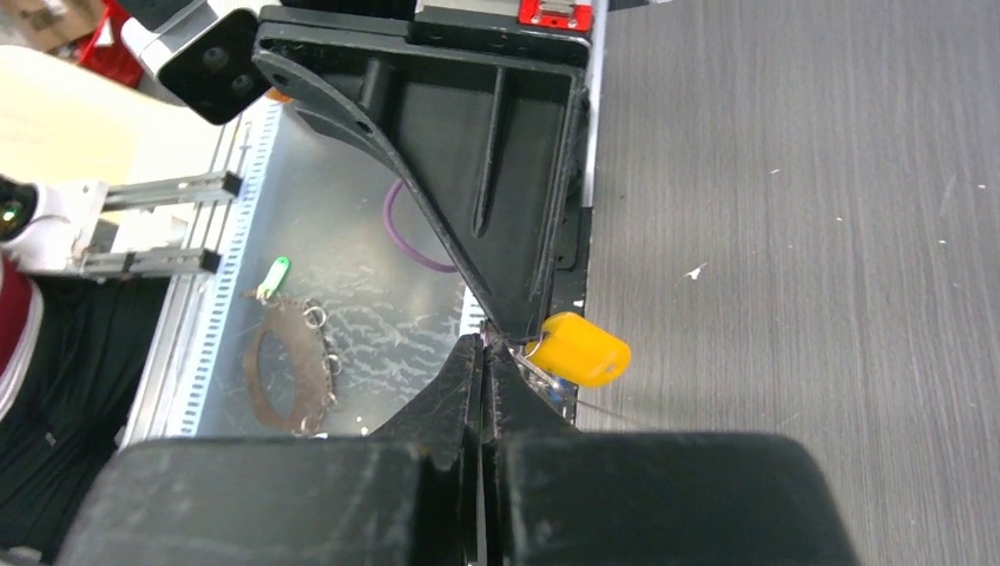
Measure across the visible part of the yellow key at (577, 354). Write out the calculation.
Real span ≈ 2.0 cm
Opposite edges: (564, 378), (594, 326)
Span in pixels = √((594 − 564)² + (378 − 326)²) = 60 px
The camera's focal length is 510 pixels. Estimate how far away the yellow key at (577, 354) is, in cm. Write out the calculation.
Depth = focal length × real span ÷ span in pixels = 510 × 2.0 ÷ 60 = 17.0 cm
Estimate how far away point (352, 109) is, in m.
0.15
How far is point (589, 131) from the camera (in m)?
0.55
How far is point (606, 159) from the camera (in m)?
0.53
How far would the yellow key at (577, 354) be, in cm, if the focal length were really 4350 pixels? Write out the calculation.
Depth = focal length × real span ÷ span in pixels = 4350 × 2.0 ÷ 60 = 145.0 cm
